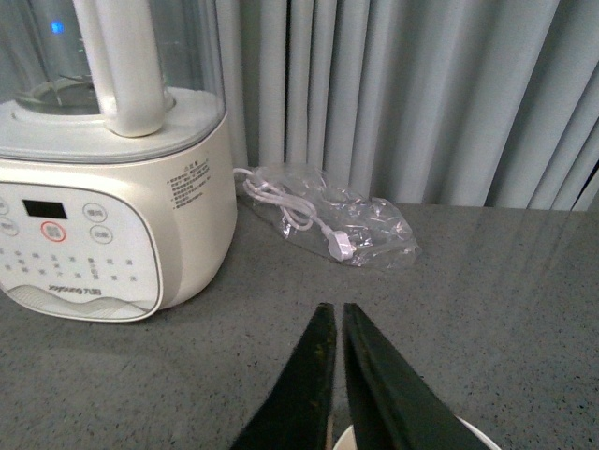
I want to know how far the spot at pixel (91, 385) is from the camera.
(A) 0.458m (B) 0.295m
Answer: B
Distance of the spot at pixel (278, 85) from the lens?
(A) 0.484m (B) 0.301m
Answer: A
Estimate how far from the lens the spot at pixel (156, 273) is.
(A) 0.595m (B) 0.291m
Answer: B
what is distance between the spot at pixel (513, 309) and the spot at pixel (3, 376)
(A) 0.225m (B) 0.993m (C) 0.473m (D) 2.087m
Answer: C
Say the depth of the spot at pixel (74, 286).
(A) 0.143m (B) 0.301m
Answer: B
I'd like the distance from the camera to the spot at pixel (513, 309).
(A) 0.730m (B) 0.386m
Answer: B
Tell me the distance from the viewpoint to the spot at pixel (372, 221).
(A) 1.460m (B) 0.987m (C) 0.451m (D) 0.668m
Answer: C
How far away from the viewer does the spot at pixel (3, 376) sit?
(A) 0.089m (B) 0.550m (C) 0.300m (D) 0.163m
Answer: C
